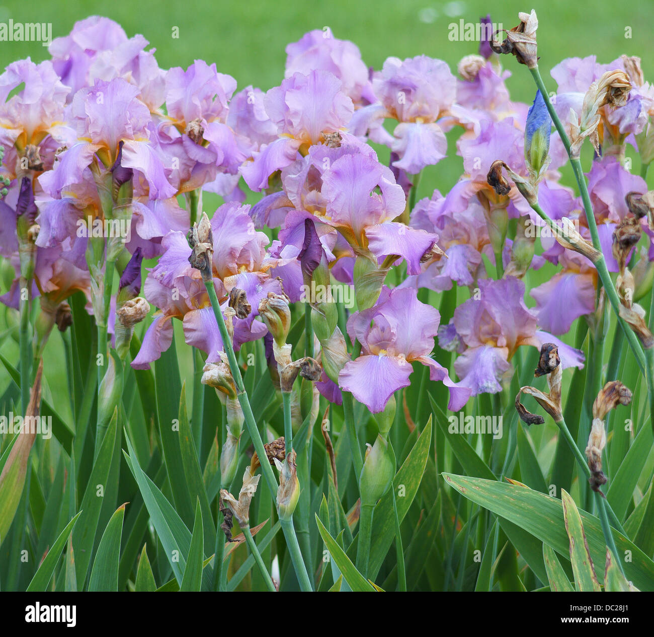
Operator: The unopened iris bud at <538, 137> length? No need to be exact. Say it as you would aloud.
Robot: six centimetres
Operator: Can you estimate how wide the green seed pod at <377, 471> actually is? No need to be exact. Say it as you would aloud.
Robot: two centimetres
Operator: Teleop here, how wide is the pale purple iris flower at <192, 291> so I can set the jaws? No need to be exact. Say it as you would aloud.
Robot: ten centimetres
Operator: Does the width of the unopened iris bud at <538, 137> exceed 4 centimetres? Write 1 for yes and 0 for no.
Robot: 0
Operator: Seen from the camera, which is farther off, the dried brown petal at <201, 248> or the pale purple iris flower at <192, 291>?
Robot: the pale purple iris flower
